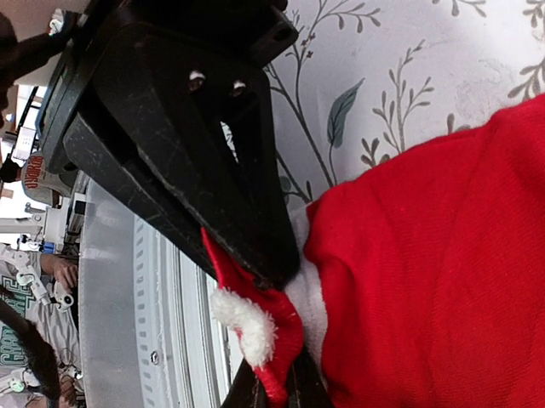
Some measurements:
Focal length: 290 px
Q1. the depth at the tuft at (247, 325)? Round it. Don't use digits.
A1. Seven centimetres.

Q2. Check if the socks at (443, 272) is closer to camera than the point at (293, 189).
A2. Yes.

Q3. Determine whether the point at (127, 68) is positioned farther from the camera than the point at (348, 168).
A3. No.

